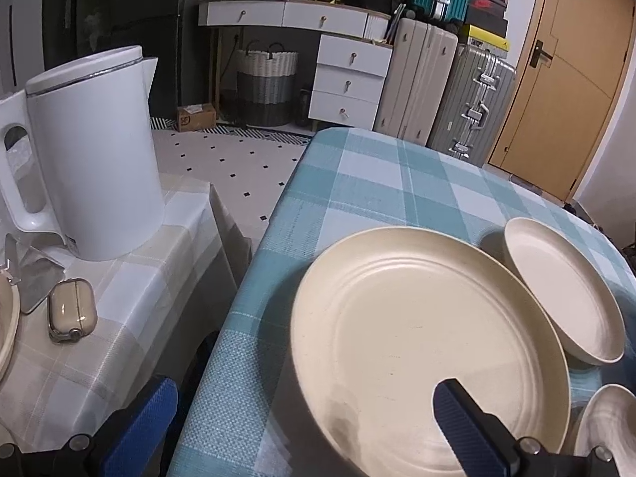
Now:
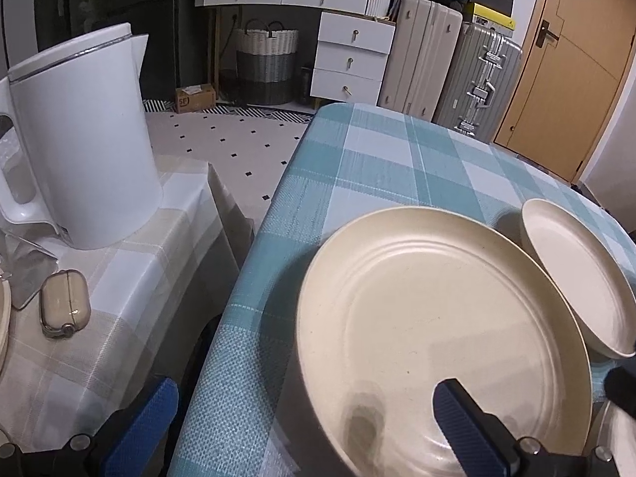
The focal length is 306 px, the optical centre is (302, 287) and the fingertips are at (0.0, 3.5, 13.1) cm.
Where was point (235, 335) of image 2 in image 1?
[236, 339]
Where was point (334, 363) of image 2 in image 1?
[324, 365]
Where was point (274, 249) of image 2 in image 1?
[271, 265]
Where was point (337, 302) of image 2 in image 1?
[327, 311]
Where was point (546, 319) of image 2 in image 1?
[526, 329]
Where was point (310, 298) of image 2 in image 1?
[303, 307]
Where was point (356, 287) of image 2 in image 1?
[345, 298]
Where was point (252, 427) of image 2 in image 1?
[250, 419]
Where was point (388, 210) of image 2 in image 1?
[376, 229]
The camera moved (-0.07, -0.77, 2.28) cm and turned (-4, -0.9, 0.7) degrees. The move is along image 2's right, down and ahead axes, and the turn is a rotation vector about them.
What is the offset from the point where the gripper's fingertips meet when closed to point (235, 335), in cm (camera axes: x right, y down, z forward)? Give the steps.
In image 1: (236, 339)
Lens distortion: small
Without the rotation = (236, 339) rotated by (4, 0.9, -0.7) degrees = (242, 318)
Shift in y = 318 − 335 = -17 px
Pixels from centre = 318 − 287 = 31 px
Depth = (focal length × move down − pixels from centre × move ahead) / shift = (306 × (-0.77) − 31 × 2.28) / (-17) = (-235.62 − 70.68) / (-17) = -306.3 / (-17) = 18.0 cm
Right of the camera = (x − centre x) × depth / focal length = (235 − 302) × 18.0 / 306 = -3.9 cm
Down from the camera = (y − centre y) × depth / focal length = (335 − 287) × 18.0 / 306 = 2.8 cm
From the fingertips = (right, down, depth) − fingertips = (-3.9, 2.8, 18.0) − (0.0, 3.5, 13.1) = (-3.9, -0.7, 4.9) cm
Would the fingertips close on that exact spot? no
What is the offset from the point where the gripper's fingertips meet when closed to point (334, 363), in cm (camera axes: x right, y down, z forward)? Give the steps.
In image 1: (324, 365)
Lens distortion: small
Without the rotation = (324, 365) rotated by (4, 0.9, -0.7) degrees = (329, 342)
Shift in y = 342 − 363 = -21 px
Pixels from centre = 342 − 287 = 55 px
Depth = (focal length × move down − pixels from centre × move ahead) / shift = (306 × (-0.77) − 55 × 2.28) / (-21) = (-235.62 − 125.4) / (-21) = -361.02 / (-21) = 17.2 cm
Right of the camera = (x − centre x) × depth / focal length = (334 − 302) × 17.2 / 306 = 1.8 cm
Down from the camera = (y − centre y) × depth / focal length = (363 − 287) × 17.2 / 306 = 4.3 cm
From the fingertips = (right, down, depth) − fingertips = (1.8, 4.3, 17.2) − (0.0, 3.5, 13.1) = (1.8, 0.8, 4.1) cm
Would the fingertips close on that exact spot? no
